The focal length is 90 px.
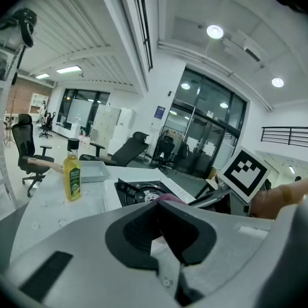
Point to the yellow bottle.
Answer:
[72,176]

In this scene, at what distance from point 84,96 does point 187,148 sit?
5234 millimetres

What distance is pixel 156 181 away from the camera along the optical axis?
1.309ft

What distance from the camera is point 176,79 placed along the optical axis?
295.0 centimetres

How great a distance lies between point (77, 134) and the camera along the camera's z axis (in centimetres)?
332.2

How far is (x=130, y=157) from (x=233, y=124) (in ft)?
16.178

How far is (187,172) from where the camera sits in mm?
3719

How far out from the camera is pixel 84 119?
350.7 centimetres

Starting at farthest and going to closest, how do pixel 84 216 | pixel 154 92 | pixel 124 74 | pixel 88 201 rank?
pixel 154 92, pixel 124 74, pixel 88 201, pixel 84 216

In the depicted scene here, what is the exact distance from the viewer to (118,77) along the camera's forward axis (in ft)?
8.405

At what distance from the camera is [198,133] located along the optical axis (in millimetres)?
3488

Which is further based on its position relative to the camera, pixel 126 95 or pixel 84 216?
pixel 126 95

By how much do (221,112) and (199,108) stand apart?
114.8 centimetres

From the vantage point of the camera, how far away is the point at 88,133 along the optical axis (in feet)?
11.890

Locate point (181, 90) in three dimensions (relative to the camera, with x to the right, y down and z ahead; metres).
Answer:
(1.129, -2.656, 3.223)

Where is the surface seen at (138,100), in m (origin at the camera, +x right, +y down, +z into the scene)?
(-0.602, -1.980, 3.104)

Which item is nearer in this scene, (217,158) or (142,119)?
(142,119)

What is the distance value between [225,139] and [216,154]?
0.866 meters
